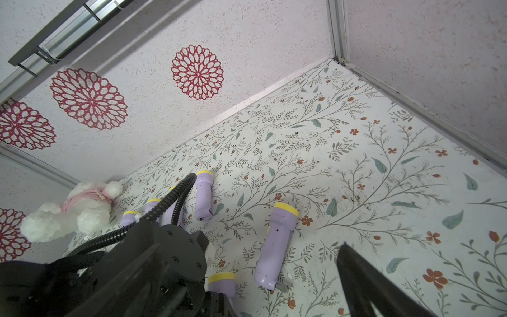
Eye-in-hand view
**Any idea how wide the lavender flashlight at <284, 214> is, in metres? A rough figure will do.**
It's about 0.04 m across.

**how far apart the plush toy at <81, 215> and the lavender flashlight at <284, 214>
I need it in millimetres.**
Around 586 mm, point to point.

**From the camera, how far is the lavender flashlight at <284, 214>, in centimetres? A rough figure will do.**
Roughly 30 cm.

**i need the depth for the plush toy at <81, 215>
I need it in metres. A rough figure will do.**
Depth: 0.51 m.

